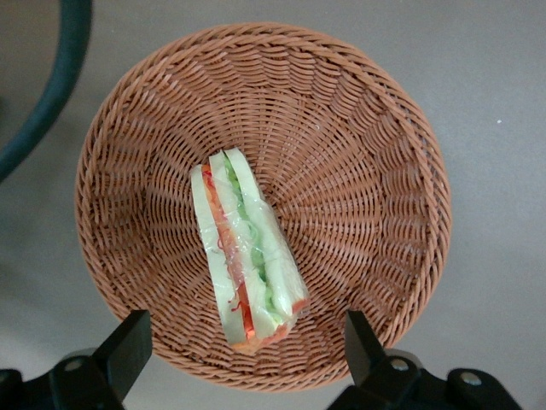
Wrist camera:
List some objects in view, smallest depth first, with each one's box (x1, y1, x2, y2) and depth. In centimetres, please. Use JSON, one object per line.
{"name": "wrapped sandwich", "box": [191, 149, 309, 354], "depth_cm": 19.7}
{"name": "brown wicker basket", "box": [76, 23, 450, 391], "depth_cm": 27.5}

